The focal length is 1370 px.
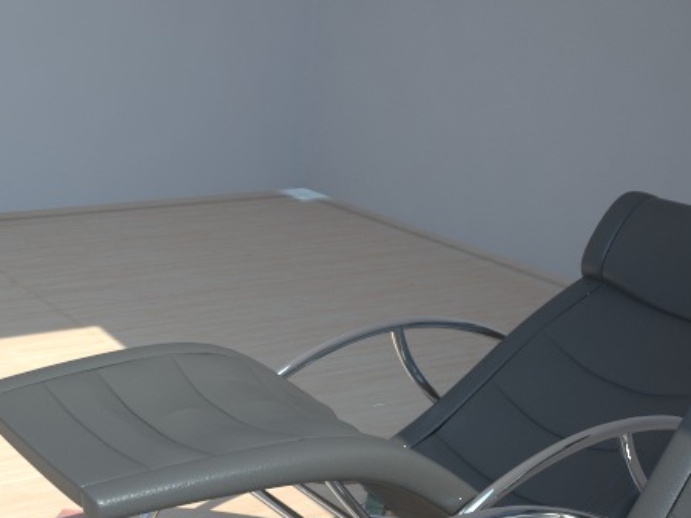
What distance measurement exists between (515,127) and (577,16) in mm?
653

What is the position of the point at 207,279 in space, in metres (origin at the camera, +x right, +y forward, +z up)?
(-0.63, 6.24, -0.10)

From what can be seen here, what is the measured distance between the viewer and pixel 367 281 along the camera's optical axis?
6.39 meters

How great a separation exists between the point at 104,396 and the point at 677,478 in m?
1.10

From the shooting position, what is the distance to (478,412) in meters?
3.46

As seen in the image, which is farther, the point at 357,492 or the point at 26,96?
the point at 26,96

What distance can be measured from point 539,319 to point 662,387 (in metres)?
0.43

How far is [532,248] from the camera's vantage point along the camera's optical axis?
21.8 ft

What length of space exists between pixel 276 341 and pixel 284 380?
2332 mm

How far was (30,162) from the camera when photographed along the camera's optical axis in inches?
282

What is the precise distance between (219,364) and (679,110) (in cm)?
345

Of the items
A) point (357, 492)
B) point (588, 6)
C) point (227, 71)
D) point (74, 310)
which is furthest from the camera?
point (227, 71)

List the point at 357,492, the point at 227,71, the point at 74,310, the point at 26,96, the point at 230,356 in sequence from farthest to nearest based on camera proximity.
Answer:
the point at 227,71, the point at 26,96, the point at 74,310, the point at 357,492, the point at 230,356

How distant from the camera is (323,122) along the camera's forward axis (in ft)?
26.2

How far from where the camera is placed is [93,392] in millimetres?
2743

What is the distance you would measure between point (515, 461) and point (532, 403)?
0.19m

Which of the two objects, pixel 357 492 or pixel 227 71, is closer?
pixel 357 492

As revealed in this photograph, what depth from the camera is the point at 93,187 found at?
24.3 feet

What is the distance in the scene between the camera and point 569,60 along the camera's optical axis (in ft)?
20.8

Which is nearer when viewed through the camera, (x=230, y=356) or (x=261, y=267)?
(x=230, y=356)

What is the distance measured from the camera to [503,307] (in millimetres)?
6095

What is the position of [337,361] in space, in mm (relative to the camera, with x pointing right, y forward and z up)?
(-35, 5223, -388)

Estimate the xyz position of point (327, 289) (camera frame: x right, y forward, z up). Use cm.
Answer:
(-8, 621, -14)
